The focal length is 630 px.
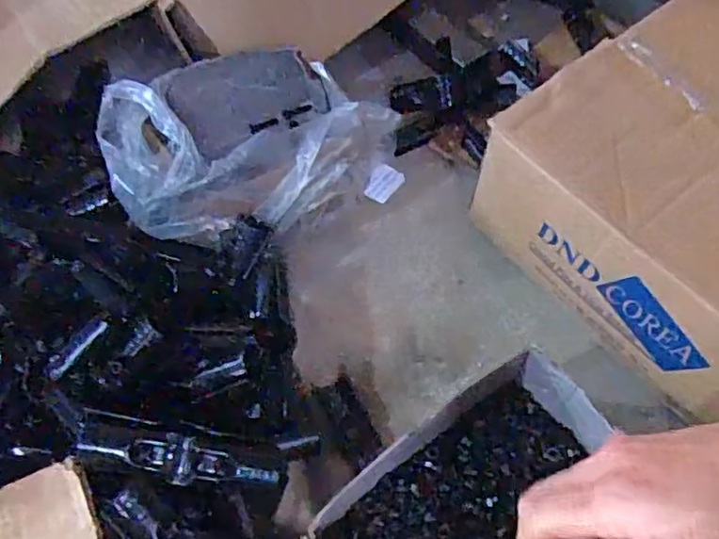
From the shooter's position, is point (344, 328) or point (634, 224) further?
point (344, 328)

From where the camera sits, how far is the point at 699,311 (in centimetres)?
42.0

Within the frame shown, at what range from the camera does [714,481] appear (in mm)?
282

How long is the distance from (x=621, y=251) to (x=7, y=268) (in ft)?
1.461

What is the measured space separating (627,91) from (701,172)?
8.7cm

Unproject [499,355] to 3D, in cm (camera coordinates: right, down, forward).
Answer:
(12.1, 7.5, 54.8)

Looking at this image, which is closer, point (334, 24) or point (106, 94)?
point (106, 94)

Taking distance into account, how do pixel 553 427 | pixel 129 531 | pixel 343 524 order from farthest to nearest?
pixel 553 427 > pixel 343 524 > pixel 129 531

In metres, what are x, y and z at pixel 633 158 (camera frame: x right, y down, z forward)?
(0.205, -0.083, 0.473)

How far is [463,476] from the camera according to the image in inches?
18.25

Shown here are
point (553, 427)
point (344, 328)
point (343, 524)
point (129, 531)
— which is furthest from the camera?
point (344, 328)

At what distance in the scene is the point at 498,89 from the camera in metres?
0.682

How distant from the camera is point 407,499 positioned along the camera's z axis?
0.450 metres

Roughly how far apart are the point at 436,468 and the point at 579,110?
292mm

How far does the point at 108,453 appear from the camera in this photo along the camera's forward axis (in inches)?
15.94

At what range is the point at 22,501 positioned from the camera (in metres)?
0.399

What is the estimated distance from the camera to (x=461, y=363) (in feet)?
1.792

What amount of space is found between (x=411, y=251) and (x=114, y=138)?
284mm

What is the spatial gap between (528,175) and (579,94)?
0.268ft

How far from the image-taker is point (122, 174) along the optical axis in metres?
0.516

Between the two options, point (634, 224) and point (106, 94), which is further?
point (106, 94)

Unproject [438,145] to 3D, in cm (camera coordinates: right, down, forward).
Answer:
(8.2, -12.9, 66.0)

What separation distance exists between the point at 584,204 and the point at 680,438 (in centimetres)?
19.0
